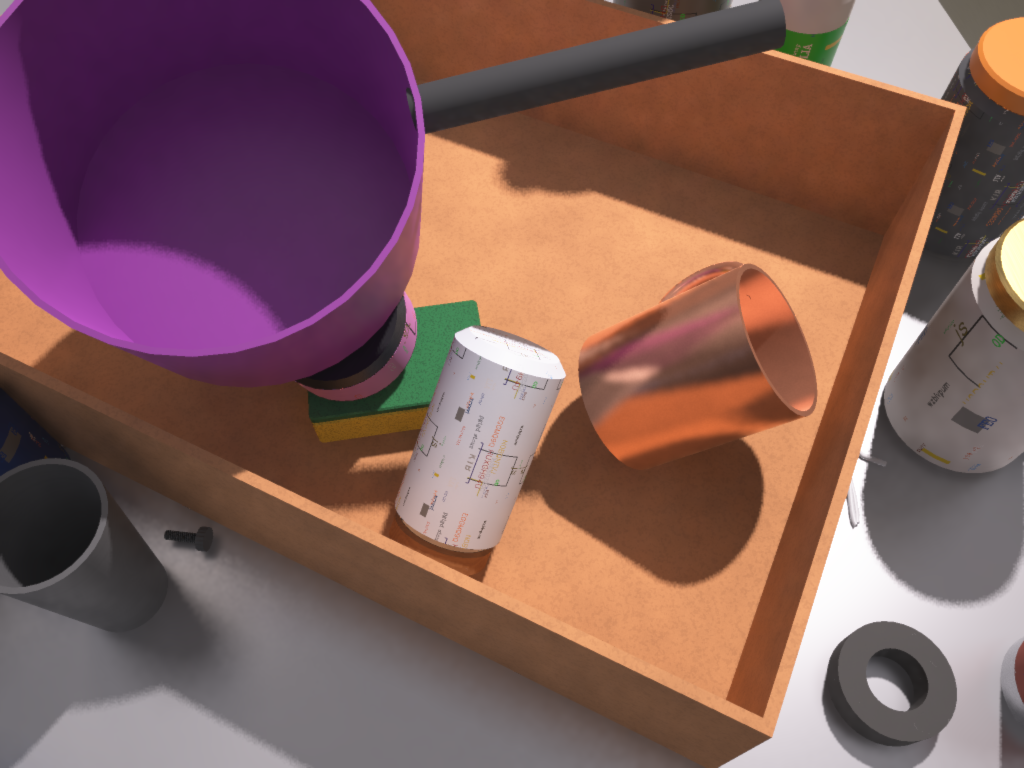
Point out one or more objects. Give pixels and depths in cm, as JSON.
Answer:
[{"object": "mug", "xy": [698, 368], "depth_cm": 43.5}, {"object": "jar", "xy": [475, 446], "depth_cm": 43.0}]

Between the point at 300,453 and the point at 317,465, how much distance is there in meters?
0.014

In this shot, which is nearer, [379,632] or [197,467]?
[197,467]

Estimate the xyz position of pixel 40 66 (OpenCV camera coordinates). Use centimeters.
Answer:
(-22.6, -15.2, 40.5)

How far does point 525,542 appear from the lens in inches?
19.75

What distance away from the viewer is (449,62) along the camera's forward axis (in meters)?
0.675

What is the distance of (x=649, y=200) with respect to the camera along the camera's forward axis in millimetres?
637

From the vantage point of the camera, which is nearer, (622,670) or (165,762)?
(622,670)

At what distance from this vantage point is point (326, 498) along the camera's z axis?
20.33 inches

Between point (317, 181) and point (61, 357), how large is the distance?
230 mm

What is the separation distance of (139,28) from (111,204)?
0.317 ft

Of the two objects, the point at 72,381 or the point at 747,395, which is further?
the point at 72,381

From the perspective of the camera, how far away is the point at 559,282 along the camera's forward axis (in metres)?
0.599

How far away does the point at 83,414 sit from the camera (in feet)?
1.431

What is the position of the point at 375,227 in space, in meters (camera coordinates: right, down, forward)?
(-0.079, -0.090, 0.488)

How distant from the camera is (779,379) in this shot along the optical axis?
491 mm

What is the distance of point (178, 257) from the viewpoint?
0.474 m

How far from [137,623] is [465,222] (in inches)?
13.56
